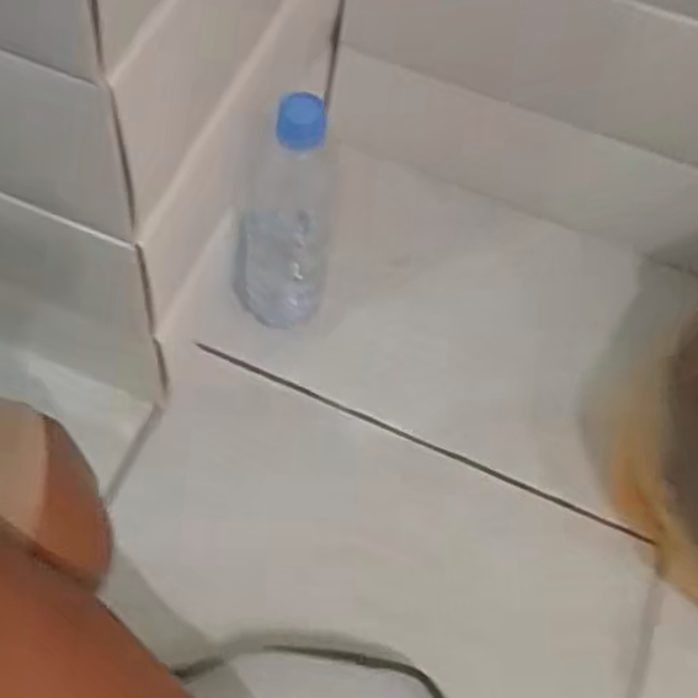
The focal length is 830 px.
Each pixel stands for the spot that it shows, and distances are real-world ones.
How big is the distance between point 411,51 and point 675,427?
1.199 feet

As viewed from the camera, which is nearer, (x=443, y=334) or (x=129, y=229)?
(x=129, y=229)

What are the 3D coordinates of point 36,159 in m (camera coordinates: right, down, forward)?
(-0.162, -0.099, 0.413)

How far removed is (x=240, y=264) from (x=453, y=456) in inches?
9.02

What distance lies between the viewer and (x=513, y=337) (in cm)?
71.4

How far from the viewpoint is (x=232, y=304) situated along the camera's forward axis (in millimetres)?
706

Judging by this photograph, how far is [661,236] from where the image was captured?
0.763m

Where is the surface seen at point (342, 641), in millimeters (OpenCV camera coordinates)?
(-6, 206, 596)

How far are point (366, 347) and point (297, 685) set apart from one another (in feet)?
0.895

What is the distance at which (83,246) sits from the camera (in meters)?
0.468

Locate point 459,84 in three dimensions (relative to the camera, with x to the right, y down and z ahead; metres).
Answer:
(0.094, -0.228, 0.721)

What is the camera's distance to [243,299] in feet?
2.295

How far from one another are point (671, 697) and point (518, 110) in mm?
467

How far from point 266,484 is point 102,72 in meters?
0.380

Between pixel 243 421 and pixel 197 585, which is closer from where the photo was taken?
pixel 197 585

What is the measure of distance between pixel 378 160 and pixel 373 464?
295 millimetres

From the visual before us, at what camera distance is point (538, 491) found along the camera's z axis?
668 mm

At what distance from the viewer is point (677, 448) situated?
0.657m

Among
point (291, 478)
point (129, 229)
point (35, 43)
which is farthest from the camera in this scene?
point (291, 478)

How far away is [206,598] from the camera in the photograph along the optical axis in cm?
59.0

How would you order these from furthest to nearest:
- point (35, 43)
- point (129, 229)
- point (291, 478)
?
point (291, 478)
point (129, 229)
point (35, 43)

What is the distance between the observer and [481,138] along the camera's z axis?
29.56 inches

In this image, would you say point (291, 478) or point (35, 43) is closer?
point (35, 43)
